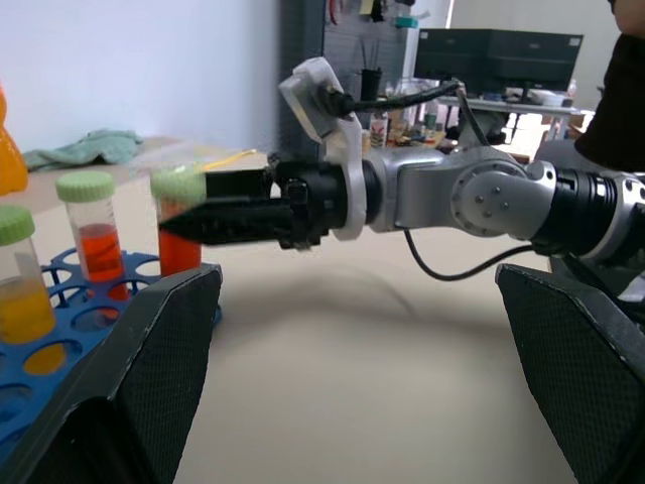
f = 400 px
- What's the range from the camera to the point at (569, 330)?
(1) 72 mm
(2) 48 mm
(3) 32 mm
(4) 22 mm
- 1
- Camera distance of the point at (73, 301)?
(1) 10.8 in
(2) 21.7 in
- 1
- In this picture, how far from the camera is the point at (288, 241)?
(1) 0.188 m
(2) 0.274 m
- 2
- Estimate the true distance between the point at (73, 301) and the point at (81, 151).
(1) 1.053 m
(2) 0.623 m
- 2
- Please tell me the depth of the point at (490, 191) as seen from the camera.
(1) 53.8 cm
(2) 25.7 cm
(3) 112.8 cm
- 2
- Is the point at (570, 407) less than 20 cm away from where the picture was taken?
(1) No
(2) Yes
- 2
